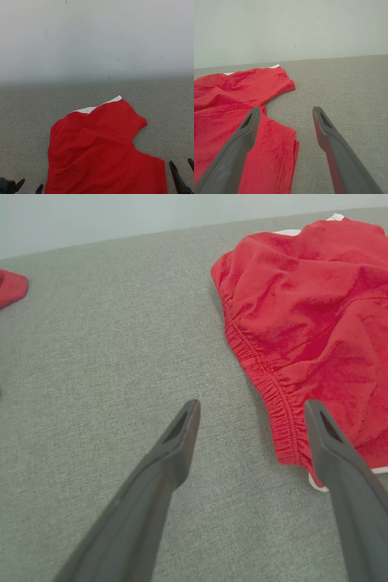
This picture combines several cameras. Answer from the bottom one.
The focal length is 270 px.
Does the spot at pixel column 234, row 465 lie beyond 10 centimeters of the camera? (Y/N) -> Y
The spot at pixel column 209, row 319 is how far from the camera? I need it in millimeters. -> 237 millimeters
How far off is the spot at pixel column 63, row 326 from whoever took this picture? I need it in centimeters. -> 26.0 centimeters
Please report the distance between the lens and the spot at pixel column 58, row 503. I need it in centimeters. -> 17.9 centimeters
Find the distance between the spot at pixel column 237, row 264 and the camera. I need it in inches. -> 8.8 inches
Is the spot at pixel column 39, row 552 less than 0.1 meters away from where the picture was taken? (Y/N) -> N
